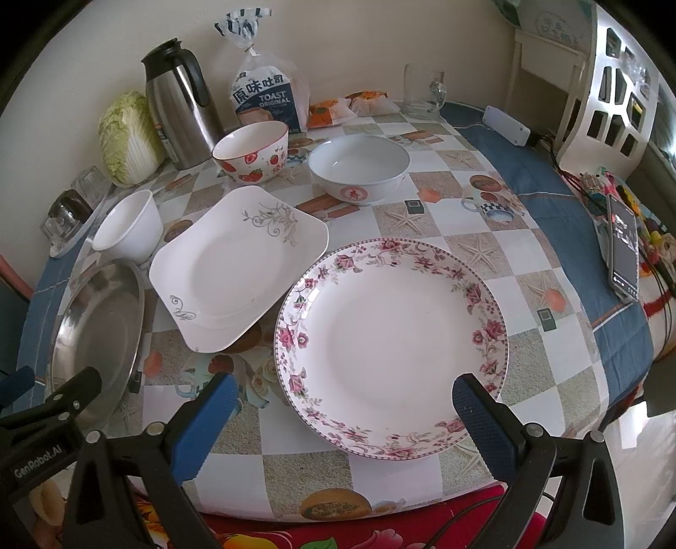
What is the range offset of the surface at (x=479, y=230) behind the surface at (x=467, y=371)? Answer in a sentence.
The surface at (x=479, y=230) sits 7.9cm further back.
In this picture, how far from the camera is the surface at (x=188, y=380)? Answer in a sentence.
It's 20.0cm away.
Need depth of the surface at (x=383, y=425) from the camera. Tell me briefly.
17.2cm from the camera.
